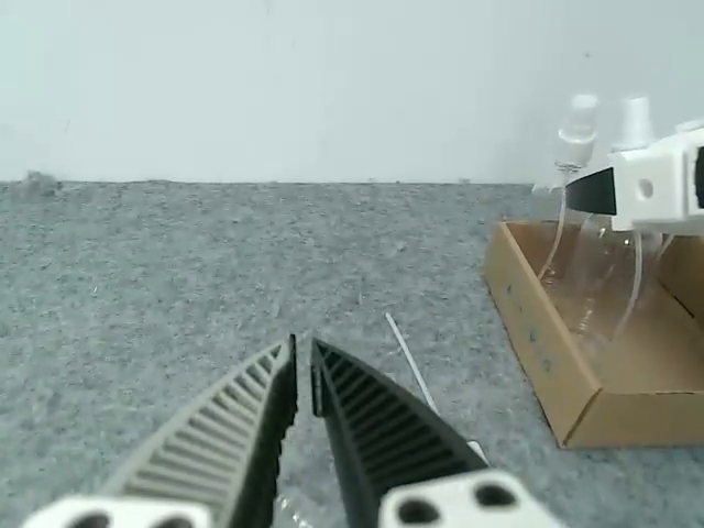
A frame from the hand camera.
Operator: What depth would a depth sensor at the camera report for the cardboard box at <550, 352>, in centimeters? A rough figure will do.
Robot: 29
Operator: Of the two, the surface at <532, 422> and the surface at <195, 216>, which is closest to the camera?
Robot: surface at <532, 422>
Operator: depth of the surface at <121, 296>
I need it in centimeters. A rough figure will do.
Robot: 36
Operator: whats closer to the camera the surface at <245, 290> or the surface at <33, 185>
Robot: surface at <245, 290>
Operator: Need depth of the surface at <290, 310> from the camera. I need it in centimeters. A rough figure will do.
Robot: 35
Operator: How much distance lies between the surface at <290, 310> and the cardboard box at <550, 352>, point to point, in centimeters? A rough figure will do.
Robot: 17
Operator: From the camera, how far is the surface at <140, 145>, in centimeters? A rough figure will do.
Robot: 46
